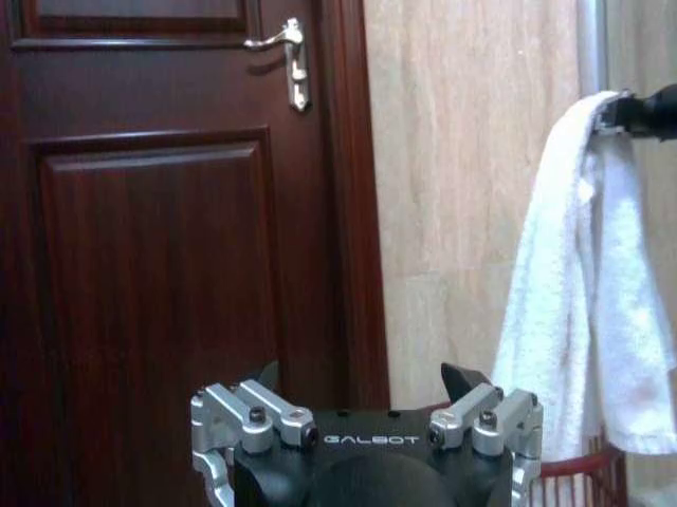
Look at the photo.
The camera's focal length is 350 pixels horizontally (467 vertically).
Pixel (x=128, y=34) has a depth from the camera of 66.7 cm.
Comparing the towel at pixel (x=591, y=286) with the door handle at pixel (x=292, y=36), the object at greater depth is the door handle.
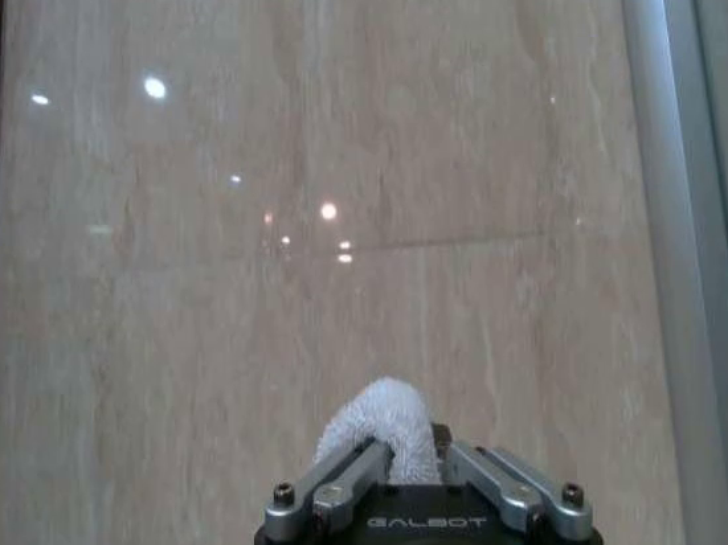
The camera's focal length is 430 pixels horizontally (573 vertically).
The towel at pixel (x=384, y=421) has a depth from the camera of 16.5 cm.
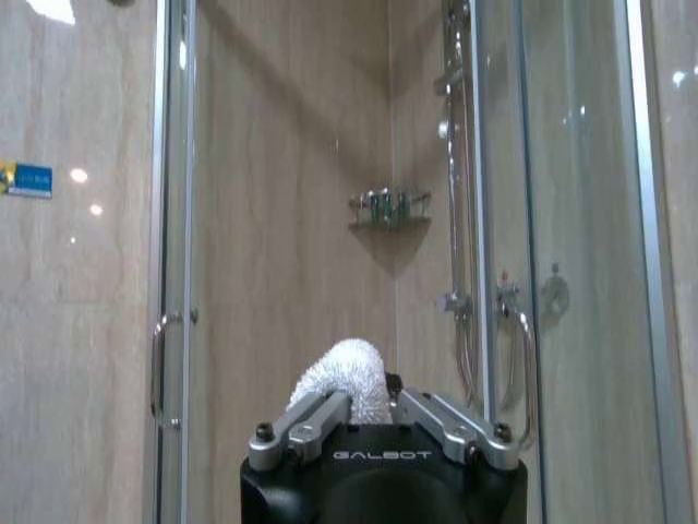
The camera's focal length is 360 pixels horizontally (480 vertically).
Pixel (x=447, y=72) has a depth from the camera of 117.8 cm.
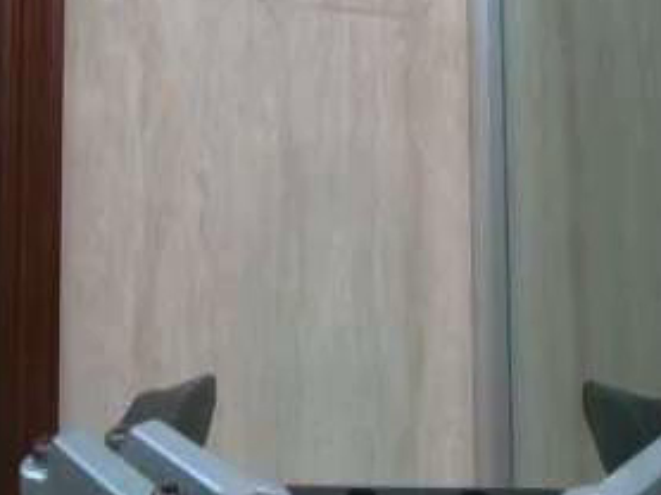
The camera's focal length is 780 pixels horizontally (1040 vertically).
Pixel (x=657, y=155) has a depth from the camera of 75.6 cm.
